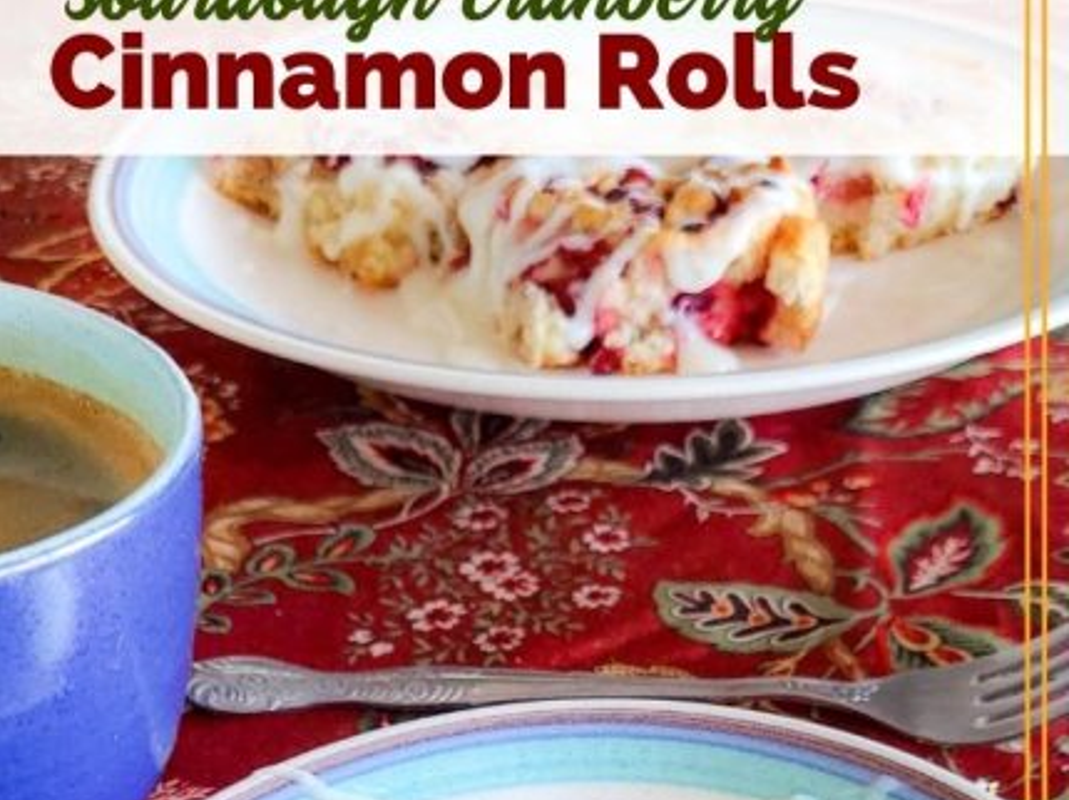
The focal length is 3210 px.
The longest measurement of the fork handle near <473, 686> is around 13.3 cm.
